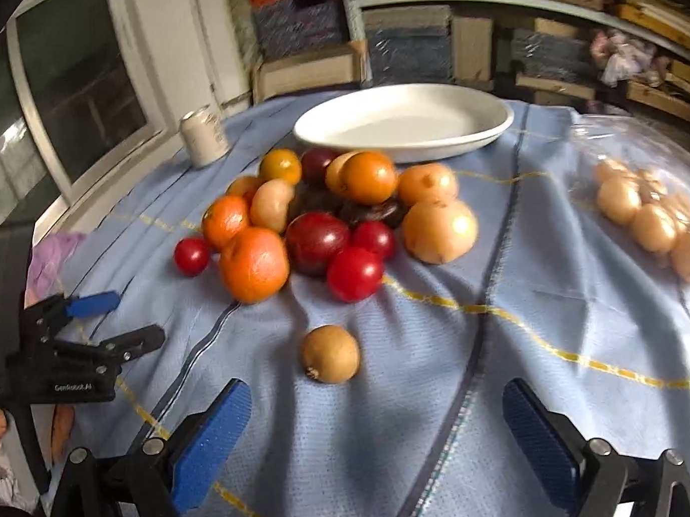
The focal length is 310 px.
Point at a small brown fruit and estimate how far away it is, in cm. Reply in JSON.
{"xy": [330, 353], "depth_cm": 15.2}
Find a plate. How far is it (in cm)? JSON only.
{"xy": [406, 122], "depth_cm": 36.3}
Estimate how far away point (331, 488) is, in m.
0.123
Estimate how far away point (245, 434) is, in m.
0.146
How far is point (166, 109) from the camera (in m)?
1.002
